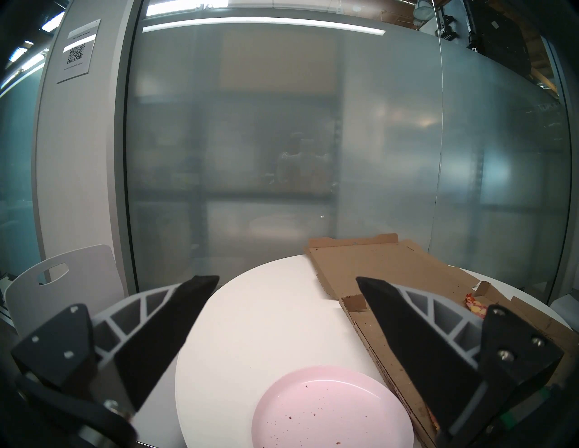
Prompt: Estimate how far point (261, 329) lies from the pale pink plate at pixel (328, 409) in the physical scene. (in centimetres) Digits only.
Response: 19.4

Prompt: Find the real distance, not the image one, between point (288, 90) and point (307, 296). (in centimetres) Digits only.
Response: 76.7

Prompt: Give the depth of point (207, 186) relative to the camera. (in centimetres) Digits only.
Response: 89.9

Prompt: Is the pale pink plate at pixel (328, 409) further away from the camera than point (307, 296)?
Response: no

